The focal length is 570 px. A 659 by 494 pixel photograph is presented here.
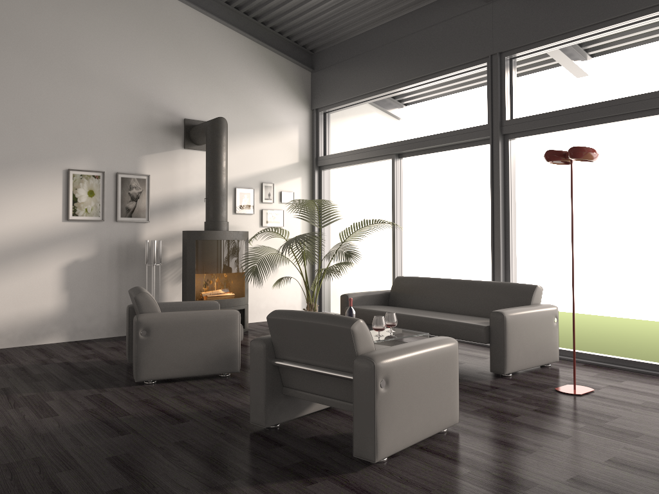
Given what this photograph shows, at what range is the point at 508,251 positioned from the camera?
19.4 feet

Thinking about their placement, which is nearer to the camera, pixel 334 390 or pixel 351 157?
pixel 334 390

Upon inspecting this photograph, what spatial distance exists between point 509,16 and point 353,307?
3401 millimetres

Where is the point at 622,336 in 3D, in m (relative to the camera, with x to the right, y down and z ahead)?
(3.39, 1.29, 6.59)

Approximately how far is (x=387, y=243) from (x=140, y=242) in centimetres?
411

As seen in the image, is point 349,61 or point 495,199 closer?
point 495,199

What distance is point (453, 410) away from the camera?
3.30m

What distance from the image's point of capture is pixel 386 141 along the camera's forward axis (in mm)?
9461

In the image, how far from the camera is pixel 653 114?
15.8 feet

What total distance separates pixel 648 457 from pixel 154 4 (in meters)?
6.85

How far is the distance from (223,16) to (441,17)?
293cm

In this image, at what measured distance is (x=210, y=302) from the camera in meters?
5.41

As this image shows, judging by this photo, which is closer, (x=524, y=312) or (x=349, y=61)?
(x=524, y=312)

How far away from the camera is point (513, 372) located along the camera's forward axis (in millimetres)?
4799

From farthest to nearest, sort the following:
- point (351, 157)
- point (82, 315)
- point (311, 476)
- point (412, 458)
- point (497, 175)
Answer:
point (351, 157) → point (82, 315) → point (497, 175) → point (412, 458) → point (311, 476)

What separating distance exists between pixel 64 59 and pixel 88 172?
128cm

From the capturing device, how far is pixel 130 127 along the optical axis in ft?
22.4

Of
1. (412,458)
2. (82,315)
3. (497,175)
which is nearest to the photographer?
(412,458)

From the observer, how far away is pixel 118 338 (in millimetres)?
6533

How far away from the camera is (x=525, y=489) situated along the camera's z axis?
2.54 m

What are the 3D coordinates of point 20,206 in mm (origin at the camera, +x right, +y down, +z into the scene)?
(-3291, -200, 6082)

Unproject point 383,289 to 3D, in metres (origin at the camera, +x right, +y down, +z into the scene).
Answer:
(0.89, 1.05, 9.34)

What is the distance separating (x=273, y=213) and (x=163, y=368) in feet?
12.6
